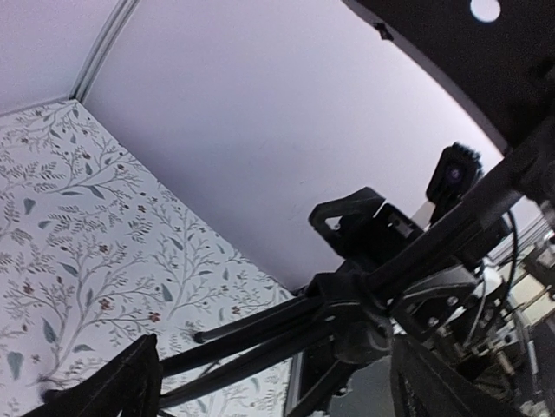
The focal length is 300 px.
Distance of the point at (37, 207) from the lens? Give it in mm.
338 mm

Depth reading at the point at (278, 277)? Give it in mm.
708 mm

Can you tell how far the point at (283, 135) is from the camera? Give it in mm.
566 mm

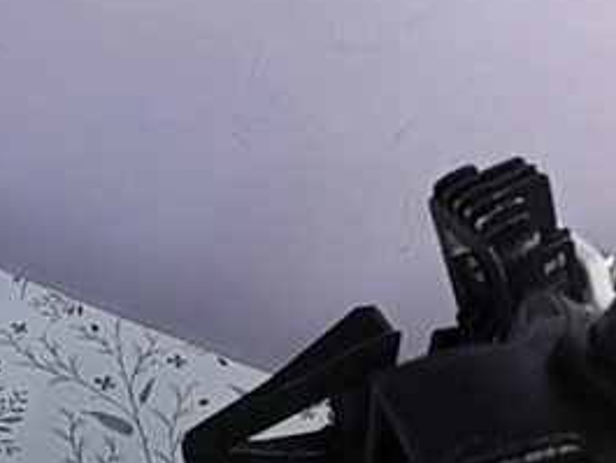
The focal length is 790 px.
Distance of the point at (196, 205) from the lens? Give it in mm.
588 mm

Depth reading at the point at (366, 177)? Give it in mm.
566 mm

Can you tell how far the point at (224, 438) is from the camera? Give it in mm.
250 mm

